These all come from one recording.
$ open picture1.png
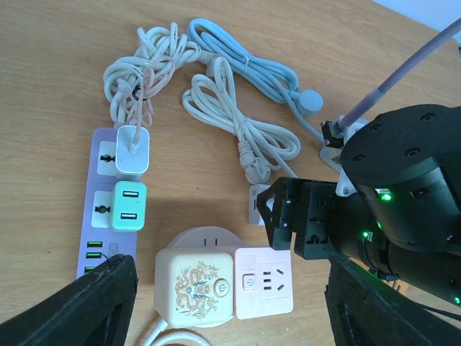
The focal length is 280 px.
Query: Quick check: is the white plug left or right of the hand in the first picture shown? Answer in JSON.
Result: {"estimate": "left"}
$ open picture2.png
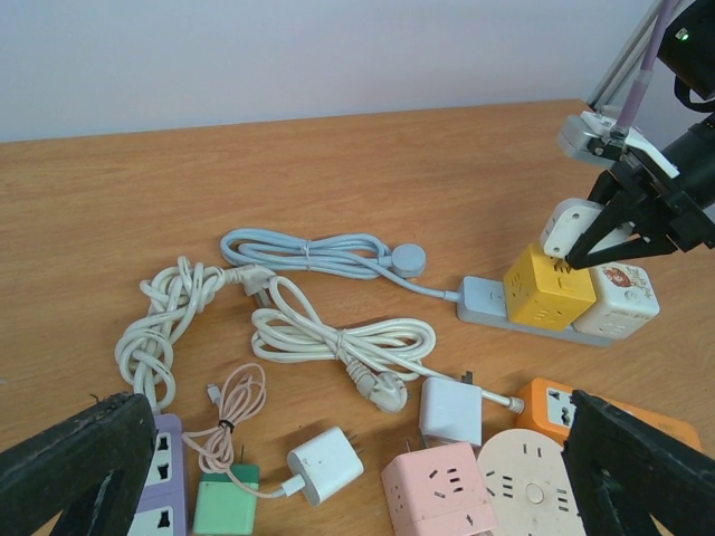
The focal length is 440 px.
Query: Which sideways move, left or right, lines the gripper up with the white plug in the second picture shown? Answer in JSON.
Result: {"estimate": "right"}
